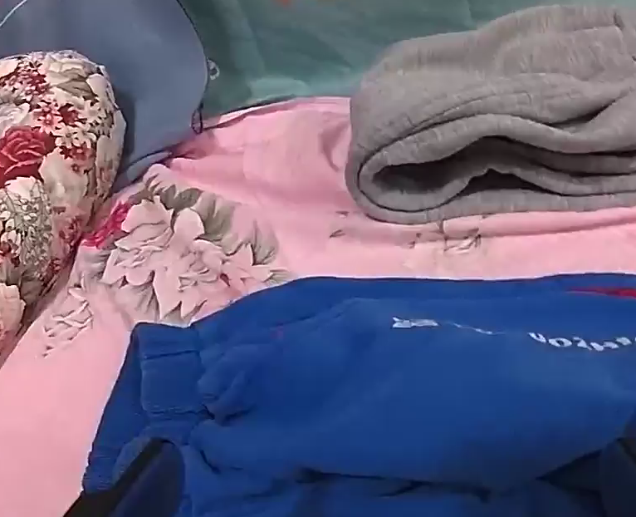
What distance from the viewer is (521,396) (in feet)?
0.479

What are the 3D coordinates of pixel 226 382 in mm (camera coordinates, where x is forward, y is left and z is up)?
(222, 42, -55)

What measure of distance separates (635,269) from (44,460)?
35.0 centimetres

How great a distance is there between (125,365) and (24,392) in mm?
120

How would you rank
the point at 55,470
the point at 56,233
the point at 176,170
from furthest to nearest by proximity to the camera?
the point at 176,170 > the point at 56,233 > the point at 55,470

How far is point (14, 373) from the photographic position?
0.328 metres

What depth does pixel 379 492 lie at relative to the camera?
0.164m

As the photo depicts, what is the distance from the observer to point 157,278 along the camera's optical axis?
0.360 m

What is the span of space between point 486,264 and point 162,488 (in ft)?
0.720

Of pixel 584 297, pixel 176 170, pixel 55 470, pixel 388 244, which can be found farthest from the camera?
pixel 176 170

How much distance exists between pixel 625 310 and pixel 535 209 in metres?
0.092

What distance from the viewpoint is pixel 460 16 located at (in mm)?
450

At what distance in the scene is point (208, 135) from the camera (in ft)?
1.597

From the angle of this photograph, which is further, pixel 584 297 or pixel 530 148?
pixel 530 148

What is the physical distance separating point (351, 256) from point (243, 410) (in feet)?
0.422

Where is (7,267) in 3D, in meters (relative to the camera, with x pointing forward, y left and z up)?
(0.360, 0.253, -0.002)

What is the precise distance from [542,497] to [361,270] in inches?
6.99

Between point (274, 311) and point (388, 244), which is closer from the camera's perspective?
point (274, 311)

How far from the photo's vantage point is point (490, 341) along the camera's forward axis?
0.178 metres

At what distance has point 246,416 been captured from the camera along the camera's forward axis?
211 millimetres

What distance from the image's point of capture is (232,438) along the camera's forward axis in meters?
0.192

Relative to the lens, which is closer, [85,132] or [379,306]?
[379,306]

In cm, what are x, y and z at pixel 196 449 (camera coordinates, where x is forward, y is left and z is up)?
(19.7, 5.2, -7.7)
